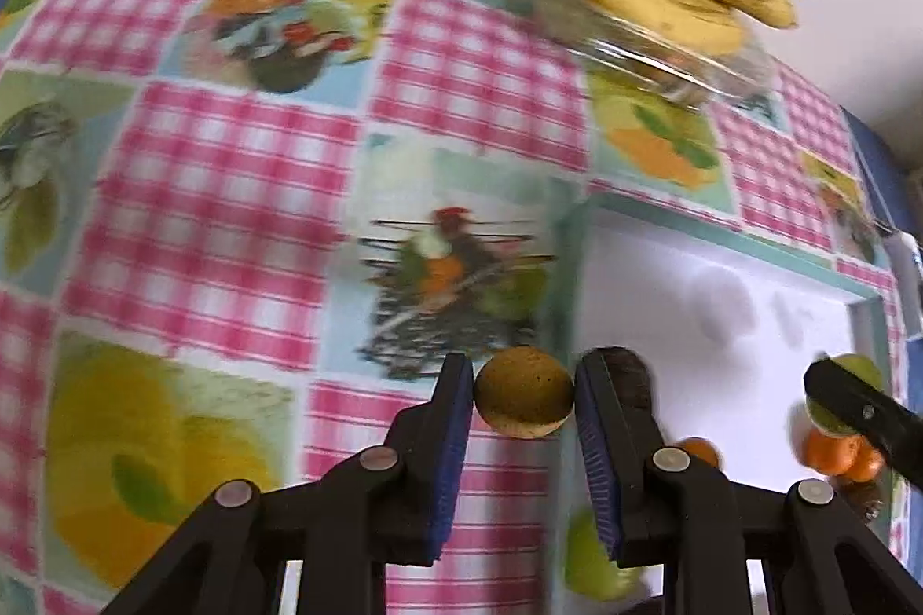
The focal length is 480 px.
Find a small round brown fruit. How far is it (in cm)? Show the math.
Pixel: (524, 399)
Edges: (523, 345), (523, 439)
Span in pixels = 439 - 345 = 94 px
True span ≈ 2.3 cm
Distance = focal length * true span / span in pixels = 480 * 2.3 / 94 = 11.7 cm
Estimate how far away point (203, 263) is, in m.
0.171
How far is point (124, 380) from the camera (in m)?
0.139
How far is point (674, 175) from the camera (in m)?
0.292
